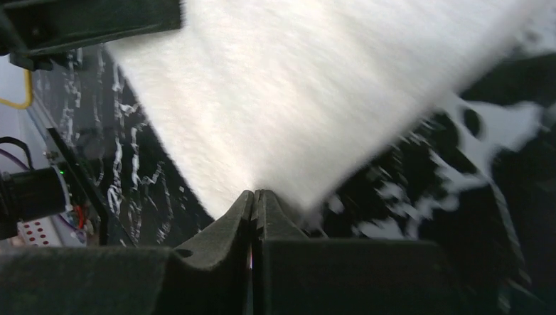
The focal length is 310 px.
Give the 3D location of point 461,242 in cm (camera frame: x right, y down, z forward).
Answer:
(6.1, 2.8, 10.2)

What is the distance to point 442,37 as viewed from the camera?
0.095m

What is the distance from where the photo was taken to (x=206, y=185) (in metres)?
0.185

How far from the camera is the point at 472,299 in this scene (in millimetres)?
103

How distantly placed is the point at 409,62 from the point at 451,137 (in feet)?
0.092

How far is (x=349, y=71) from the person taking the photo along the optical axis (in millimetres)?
116

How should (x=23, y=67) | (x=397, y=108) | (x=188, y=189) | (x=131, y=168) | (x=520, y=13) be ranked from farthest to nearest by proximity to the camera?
(x=23, y=67) → (x=131, y=168) → (x=188, y=189) → (x=397, y=108) → (x=520, y=13)

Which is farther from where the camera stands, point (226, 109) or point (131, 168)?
point (131, 168)

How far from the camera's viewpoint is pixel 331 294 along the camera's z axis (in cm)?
3.1

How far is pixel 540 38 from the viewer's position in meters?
0.081

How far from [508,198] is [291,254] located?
8.9cm

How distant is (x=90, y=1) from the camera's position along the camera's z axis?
0.151m

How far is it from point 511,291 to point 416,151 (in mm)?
51

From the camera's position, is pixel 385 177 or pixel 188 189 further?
pixel 188 189

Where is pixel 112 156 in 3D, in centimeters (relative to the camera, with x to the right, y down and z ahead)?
(-15.9, -0.1, 29.1)

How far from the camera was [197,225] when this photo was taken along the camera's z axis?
0.212 m

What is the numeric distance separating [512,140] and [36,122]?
61.2 cm

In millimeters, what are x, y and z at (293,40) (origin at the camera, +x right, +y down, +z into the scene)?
(7, -49, 129)

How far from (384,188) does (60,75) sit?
1.302 feet

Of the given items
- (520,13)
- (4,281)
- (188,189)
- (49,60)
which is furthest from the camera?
(49,60)

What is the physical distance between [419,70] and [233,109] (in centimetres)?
9.1

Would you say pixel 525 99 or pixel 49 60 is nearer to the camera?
pixel 525 99

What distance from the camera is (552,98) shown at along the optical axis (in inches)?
3.21
